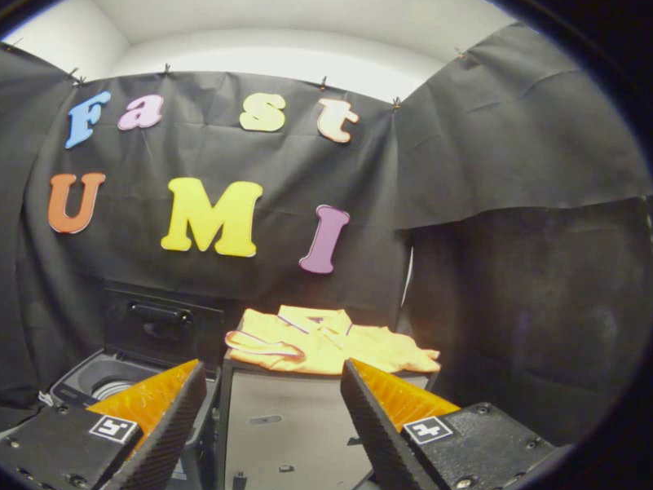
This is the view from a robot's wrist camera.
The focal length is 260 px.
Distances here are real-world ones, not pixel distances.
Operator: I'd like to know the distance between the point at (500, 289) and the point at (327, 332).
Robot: 52 cm
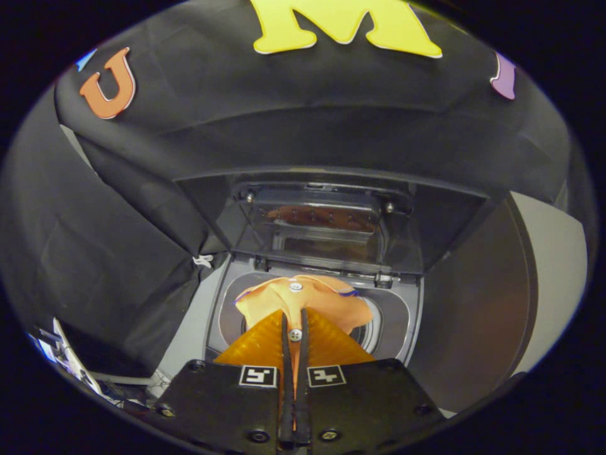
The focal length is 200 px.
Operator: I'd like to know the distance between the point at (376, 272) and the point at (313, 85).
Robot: 43 cm
